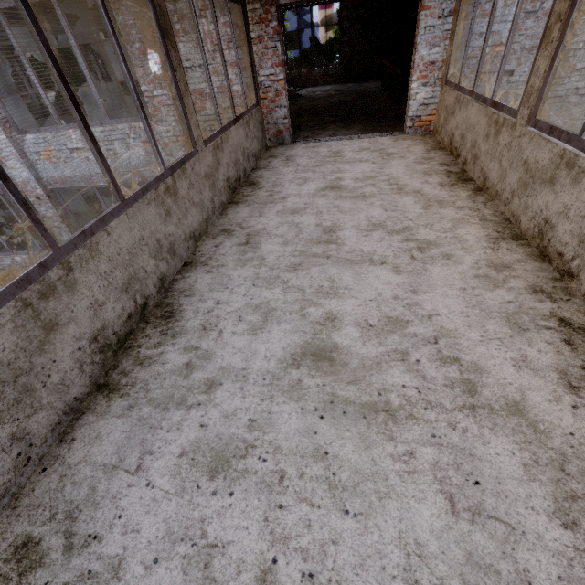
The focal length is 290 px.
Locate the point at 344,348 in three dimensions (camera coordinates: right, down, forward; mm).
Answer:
(363, 395, 2055)

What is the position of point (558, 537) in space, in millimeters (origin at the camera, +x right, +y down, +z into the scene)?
(1098, 1007, 1205)

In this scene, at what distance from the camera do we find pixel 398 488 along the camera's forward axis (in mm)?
1394

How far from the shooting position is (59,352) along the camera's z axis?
1791mm

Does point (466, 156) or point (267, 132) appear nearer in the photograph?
point (466, 156)

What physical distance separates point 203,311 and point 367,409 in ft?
5.08

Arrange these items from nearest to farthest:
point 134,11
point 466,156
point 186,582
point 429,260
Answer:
1. point 186,582
2. point 429,260
3. point 466,156
4. point 134,11

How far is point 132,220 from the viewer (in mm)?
2398

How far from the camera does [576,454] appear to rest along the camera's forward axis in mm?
1418

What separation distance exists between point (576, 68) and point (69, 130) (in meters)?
10.3

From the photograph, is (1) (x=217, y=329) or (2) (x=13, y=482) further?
(1) (x=217, y=329)

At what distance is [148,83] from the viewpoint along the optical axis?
5871 millimetres

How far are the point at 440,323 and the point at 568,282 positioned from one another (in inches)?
44.4

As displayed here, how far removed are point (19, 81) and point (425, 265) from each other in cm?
2326

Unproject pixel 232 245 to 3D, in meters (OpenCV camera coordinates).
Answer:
(-0.68, -0.54, 3.33)

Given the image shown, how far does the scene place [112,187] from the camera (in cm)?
222

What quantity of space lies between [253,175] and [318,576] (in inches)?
203

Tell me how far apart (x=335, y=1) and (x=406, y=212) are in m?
14.3

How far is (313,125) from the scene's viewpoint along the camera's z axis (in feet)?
24.9

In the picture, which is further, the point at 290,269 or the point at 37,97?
the point at 37,97

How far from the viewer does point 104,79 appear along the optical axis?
15328 mm

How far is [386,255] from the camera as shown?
285cm

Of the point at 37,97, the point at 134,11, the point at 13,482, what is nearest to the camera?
the point at 13,482
